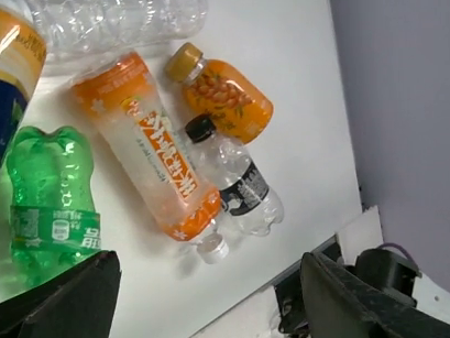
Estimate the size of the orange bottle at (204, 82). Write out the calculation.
Physical span ≈ 12.1 cm
Edge pixels: (171, 59), (265, 126)
Span in pixels = √((265 − 171)² + (126 − 59)²) = 115 px
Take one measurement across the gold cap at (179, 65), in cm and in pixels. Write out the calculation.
Physical span ≈ 4.0 cm
Edge pixels: (171, 78), (194, 46)
Span in pixels = √((194 − 171)² + (78 − 46)²) = 39 px
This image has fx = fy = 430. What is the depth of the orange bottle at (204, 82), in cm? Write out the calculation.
Distance = focal length × physical span ÷ span in pixels = 430 × 12.1 ÷ 115 = 45.2 cm
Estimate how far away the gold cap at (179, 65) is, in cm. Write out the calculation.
Distance = focal length × physical span ÷ span in pixels = 430 × 4.0 ÷ 39 = 44.1 cm
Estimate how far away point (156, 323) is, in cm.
43.4
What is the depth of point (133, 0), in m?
0.386
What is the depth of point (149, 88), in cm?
36.1
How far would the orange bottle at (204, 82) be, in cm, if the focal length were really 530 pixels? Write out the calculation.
Distance = focal length × physical span ÷ span in pixels = 530 × 12.1 ÷ 115 = 55.8 cm
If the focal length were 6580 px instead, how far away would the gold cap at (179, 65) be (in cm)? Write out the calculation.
Distance = focal length × physical span ÷ span in pixels = 6580 × 4.0 ÷ 39 = 674.9 cm
